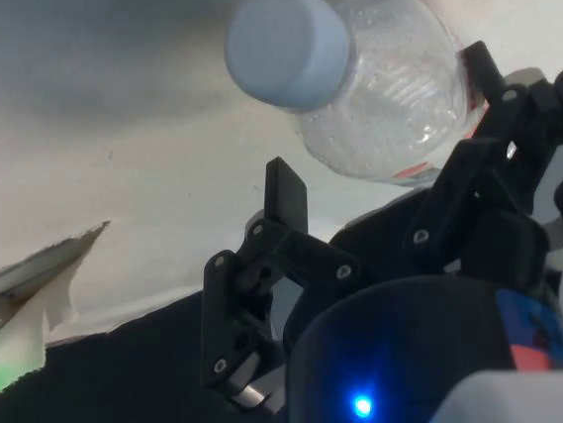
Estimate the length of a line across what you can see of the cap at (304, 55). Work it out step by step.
Actual span ~ 3.4 cm
Edges: (233, 19), (343, 75)
Apparent span = sqrt((343 - 233)**2 + (75 - 19)**2) = 123 px
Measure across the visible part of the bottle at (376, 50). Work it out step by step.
Actual span ~ 5.9 cm
Edges: (298, 134), (421, 2)
Apparent span = sqrt((421 - 298)**2 + (134 - 2)**2) = 180 px
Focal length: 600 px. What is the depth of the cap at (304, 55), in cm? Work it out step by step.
Depth = focal length * actual span / apparent span = 600 * 3.4 / 123 = 16.6 cm
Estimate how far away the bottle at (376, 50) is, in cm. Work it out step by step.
Depth = focal length * actual span / apparent span = 600 * 5.9 / 180 = 19.7 cm
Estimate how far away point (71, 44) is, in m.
0.19
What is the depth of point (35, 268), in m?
0.44
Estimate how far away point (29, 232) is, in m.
0.34
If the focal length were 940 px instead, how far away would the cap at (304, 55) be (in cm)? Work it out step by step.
Depth = focal length * actual span / apparent span = 940 * 3.4 / 123 = 26.0 cm
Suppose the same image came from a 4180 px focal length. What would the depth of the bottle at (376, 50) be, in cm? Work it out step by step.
Depth = focal length * actual span / apparent span = 4180 * 5.9 / 180 = 137.0 cm
